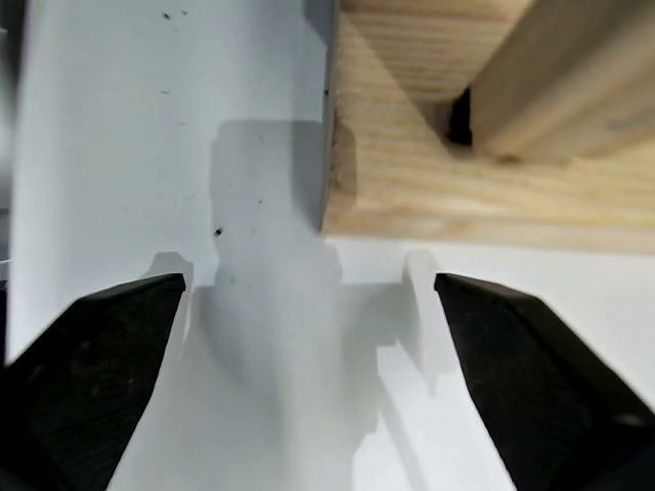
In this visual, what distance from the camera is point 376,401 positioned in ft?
0.357

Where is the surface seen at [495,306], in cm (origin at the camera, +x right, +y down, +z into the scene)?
(3.9, 1.0, 7.0)

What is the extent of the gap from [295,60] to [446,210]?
0.300 ft

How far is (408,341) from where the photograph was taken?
0.369 feet

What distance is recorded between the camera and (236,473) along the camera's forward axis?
0.101 m

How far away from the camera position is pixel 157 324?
0.084 metres

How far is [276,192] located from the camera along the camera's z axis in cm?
11.8

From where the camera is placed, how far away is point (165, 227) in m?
0.114

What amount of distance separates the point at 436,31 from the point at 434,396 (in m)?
0.120

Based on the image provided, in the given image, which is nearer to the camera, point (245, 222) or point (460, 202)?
point (460, 202)

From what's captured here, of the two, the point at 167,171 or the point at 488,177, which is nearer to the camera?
the point at 488,177

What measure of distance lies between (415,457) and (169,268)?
0.108 metres

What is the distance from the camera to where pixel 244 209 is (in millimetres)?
117

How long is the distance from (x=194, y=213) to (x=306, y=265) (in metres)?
0.046

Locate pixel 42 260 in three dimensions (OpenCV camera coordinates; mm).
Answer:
(-99, -1, 109)

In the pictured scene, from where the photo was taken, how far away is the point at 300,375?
109mm

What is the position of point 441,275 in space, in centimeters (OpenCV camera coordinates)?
(3.7, 0.4, 9.6)

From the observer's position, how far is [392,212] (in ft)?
0.296

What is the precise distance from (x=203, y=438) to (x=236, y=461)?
0.044ft

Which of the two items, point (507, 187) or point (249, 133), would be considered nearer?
point (507, 187)

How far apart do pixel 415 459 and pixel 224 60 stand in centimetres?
16.6
